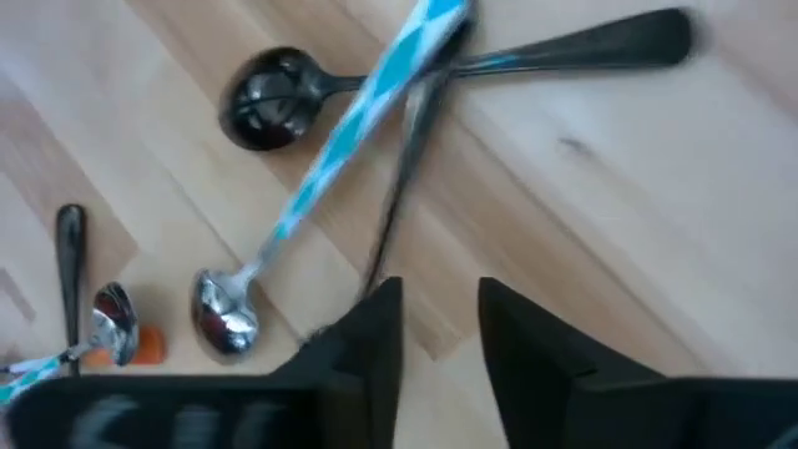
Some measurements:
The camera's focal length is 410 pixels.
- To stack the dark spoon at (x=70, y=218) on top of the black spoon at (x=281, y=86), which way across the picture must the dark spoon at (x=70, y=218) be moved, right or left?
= right
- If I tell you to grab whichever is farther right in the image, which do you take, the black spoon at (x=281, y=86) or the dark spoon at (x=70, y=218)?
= the black spoon
